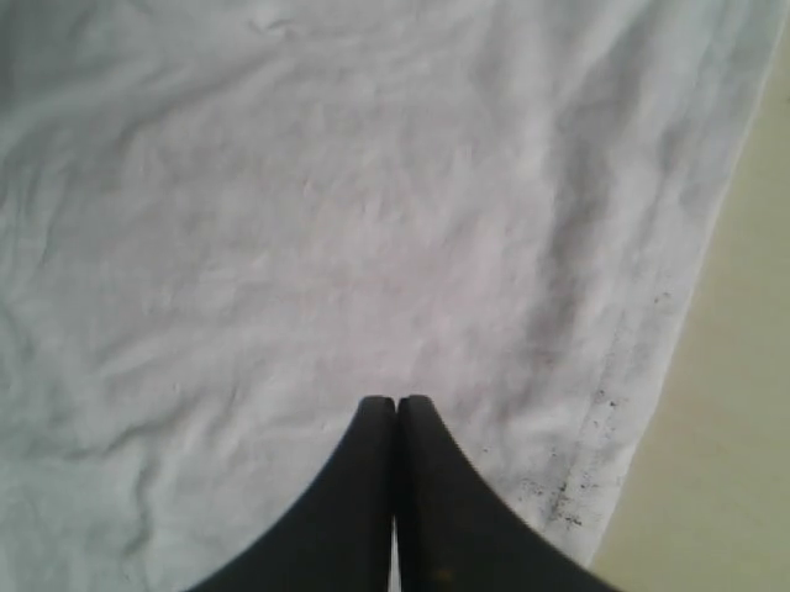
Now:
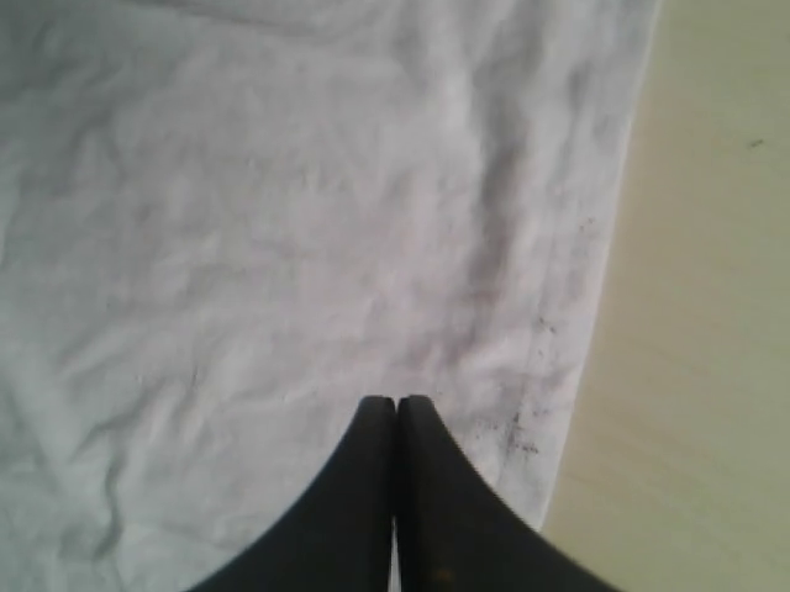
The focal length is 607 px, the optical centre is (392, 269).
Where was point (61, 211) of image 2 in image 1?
[105, 210]
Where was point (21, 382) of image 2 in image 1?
[57, 380]
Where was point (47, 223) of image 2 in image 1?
[91, 222]
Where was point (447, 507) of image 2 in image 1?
on the gripper
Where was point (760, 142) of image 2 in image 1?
out of view
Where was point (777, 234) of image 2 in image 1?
out of view
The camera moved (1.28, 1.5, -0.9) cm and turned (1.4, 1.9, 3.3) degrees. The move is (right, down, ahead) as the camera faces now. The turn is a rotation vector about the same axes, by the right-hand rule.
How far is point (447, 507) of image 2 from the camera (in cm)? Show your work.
In image 1: it moves with the camera, so can't triangulate
Depth by eye ~ 7.8 cm
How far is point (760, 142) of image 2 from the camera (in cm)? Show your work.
In image 1: out of view, so can't triangulate
Depth by eye ~ 21.0 cm
